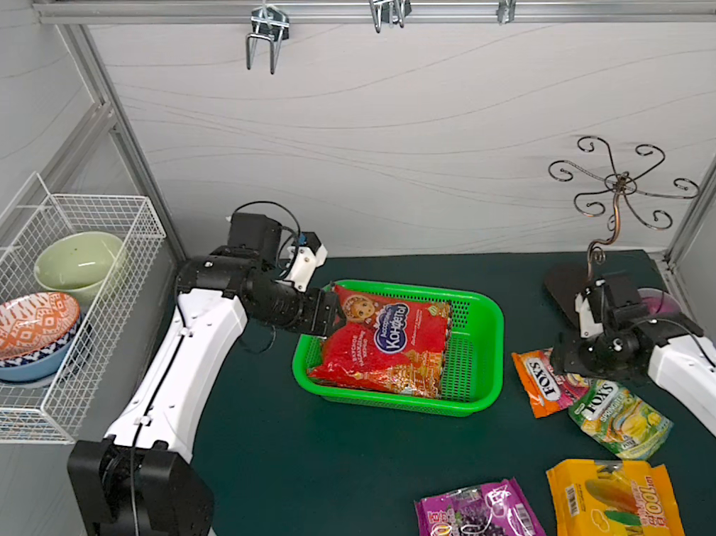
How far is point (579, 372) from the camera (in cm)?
78.6
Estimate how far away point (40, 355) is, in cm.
58.3
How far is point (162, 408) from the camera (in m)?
0.466
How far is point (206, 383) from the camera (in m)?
0.516
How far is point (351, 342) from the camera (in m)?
0.960
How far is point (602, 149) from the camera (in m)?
0.963
